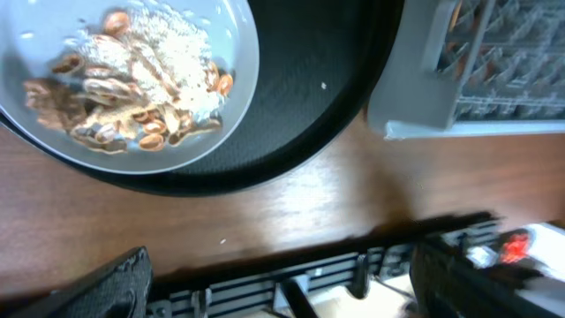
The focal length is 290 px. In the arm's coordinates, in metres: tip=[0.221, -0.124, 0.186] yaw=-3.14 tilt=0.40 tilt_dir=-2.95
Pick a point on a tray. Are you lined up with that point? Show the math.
Tray: at (327, 40)
Where the gripper would land: (201, 123)
Gap right in the picture: about 0.130 m
Gap up in the picture: about 0.072 m
Picture right, in the arm's axes = (cos(yaw), sin(yaw)) = (cos(-3.14), sin(-3.14)) = (-1.000, -0.002)
Picture up, in the arm's axes = (-sin(yaw), cos(yaw)) = (0.002, -1.000)
Move = gap right * picture right + gap up * picture up = 0.130 * (-1.000, -0.002) + 0.072 * (0.002, -1.000) = (-0.130, -0.072) m
New position = tip + move = (0.221, -0.124) + (-0.130, -0.072) = (0.091, -0.196) m
Length of the move = sqrt((-0.130)^2 + (-0.072)^2) = 0.149 m
Lined up (within 0.02 m)? 0.149 >= 0.02, so no
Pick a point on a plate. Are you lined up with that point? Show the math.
Plate: at (36, 34)
Where the gripper would land: (201, 123)
Gap right in the picture: about -0.105 m
Gap up in the picture: about 0.071 m
Picture right, in the arm's axes = (cos(yaw), sin(yaw)) = (cos(-3.14), sin(-3.14)) = (-1.000, -0.002)
Picture up, in the arm's axes = (-sin(yaw), cos(yaw)) = (0.002, -1.000)
Move = gap right * picture right + gap up * picture up = -0.105 * (-1.000, -0.002) + 0.071 * (0.002, -1.000) = (0.105, -0.071) m
New position = tip + move = (0.221, -0.124) + (0.105, -0.071) = (0.326, -0.195) m
Length of the move = sqrt(0.105^2 + (-0.071)^2) = 0.127 m
Lined up (within 0.02 m)? 0.127 >= 0.02, so no
